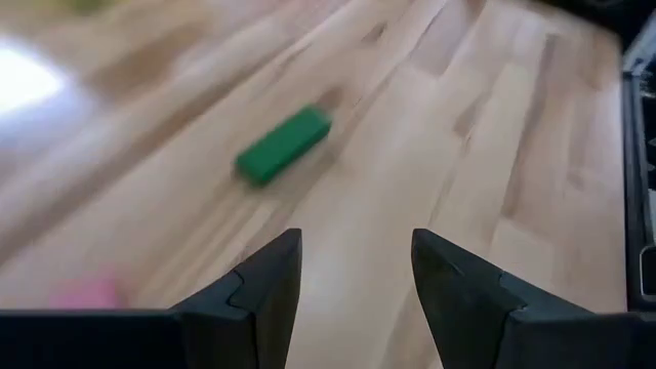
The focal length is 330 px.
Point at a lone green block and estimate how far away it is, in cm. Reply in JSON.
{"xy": [284, 146], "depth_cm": 22.3}
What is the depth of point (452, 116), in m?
0.296
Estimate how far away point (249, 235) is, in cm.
19.9
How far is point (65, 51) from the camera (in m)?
0.250
